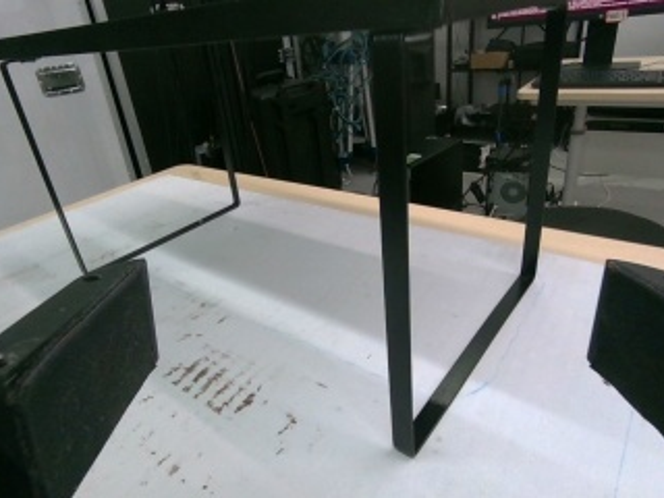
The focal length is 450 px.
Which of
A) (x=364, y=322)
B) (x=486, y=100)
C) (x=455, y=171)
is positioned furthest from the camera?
(x=486, y=100)

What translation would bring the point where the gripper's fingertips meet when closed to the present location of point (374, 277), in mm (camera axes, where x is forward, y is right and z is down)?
(279, 29, 18)

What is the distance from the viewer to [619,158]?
1.477 m

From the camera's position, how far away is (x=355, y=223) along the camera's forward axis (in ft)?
1.610

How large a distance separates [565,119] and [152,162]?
1.921 meters

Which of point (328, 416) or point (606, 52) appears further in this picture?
point (606, 52)

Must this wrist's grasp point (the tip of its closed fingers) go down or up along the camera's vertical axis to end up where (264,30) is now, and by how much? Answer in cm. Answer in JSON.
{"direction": "up", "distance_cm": 9.1}

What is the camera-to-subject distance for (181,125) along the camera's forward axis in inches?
84.42

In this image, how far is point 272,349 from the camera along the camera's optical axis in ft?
1.049

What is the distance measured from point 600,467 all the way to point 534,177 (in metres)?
0.189

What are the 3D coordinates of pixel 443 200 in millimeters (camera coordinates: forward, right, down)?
(1789, 440, -193)

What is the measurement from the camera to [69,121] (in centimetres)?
179.4

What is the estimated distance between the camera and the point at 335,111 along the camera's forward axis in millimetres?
2234

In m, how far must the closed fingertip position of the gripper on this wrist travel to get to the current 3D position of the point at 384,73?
0.075

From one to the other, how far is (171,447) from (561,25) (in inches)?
13.50

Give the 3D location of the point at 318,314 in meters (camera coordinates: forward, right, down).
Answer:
(0.353, -0.010, 0.051)

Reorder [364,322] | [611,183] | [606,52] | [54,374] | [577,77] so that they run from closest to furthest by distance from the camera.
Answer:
[54,374]
[364,322]
[577,77]
[606,52]
[611,183]

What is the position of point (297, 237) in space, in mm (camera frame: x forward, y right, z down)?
(475, -36, -12)

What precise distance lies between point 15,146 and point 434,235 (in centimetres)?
182.7

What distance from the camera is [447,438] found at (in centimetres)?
24.1

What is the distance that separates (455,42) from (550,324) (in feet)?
10.278

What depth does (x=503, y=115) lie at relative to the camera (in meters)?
2.587

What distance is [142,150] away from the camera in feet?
6.679

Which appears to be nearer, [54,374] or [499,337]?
[54,374]

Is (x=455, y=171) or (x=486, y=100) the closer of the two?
(x=455, y=171)

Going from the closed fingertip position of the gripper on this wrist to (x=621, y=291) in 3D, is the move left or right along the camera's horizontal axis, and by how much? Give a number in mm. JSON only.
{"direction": "right", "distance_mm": 46}

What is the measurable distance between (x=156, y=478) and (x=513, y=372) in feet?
0.701
